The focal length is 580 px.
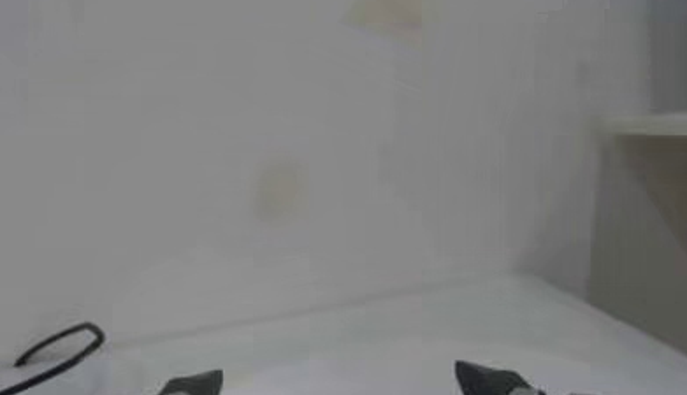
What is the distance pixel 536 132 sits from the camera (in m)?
0.682

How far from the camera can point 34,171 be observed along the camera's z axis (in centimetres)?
59.2

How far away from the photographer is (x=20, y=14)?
0.577 metres

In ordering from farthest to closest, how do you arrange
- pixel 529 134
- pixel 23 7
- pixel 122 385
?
pixel 529 134 > pixel 23 7 > pixel 122 385

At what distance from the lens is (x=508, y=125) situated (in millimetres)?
675

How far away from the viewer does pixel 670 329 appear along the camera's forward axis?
0.733 meters

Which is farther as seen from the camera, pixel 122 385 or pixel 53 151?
pixel 53 151

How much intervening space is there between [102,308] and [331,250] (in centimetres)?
26.2

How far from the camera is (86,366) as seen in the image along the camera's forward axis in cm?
57.6

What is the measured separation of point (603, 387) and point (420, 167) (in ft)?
1.181

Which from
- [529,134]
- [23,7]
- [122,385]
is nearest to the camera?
[122,385]

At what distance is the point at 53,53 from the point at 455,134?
43.6cm

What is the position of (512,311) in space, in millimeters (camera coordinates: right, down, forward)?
(166, 114, 574)

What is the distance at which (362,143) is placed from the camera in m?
0.649

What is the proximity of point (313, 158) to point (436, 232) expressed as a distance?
166mm

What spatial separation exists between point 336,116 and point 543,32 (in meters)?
0.251

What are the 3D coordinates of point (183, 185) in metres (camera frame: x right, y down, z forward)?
(-0.174, -0.013, 0.621)

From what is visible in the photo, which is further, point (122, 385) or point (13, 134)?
point (13, 134)

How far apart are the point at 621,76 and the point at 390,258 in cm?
33.8

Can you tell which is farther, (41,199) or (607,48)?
(607,48)

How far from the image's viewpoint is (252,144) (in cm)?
62.9

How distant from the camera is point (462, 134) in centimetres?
66.7

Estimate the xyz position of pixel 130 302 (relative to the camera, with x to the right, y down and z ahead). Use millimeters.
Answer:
(-237, 117, 624)
